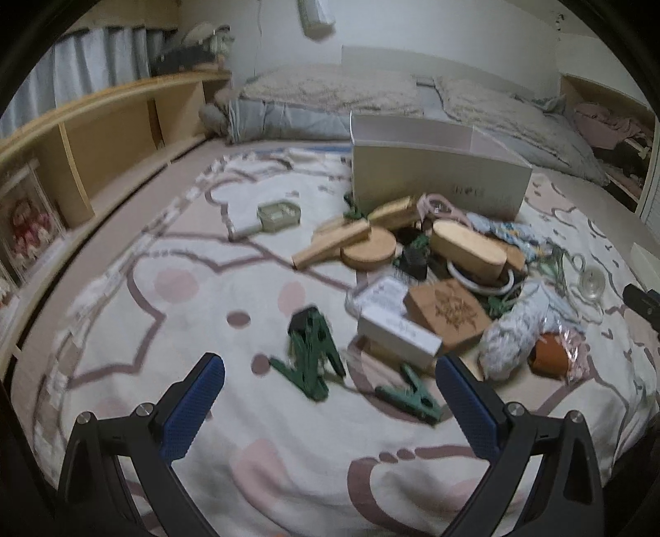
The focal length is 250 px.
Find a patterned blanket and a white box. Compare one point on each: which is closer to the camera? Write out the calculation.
Patterned blanket: pixel (273, 463), depth ≈ 12.6 cm
White box: pixel (404, 338), depth ≈ 17.4 cm
Depths: 12.6 < 17.4
Closer: patterned blanket
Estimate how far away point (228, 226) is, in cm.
33.7
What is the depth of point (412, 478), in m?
0.117
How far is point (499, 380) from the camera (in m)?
0.165
